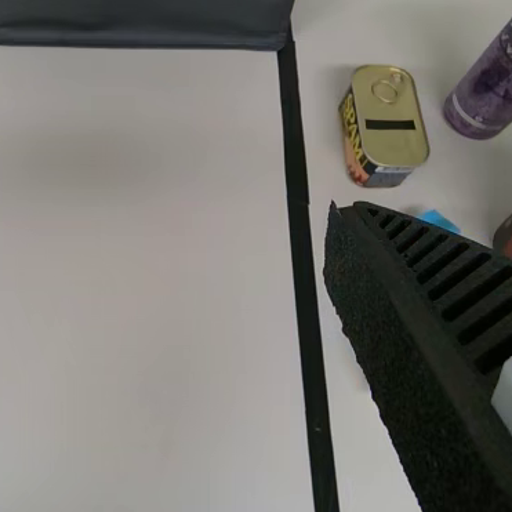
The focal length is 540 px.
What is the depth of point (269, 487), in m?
0.382
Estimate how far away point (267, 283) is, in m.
0.444
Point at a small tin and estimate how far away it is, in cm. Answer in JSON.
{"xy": [387, 140], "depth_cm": 45.0}
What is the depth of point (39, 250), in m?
0.453
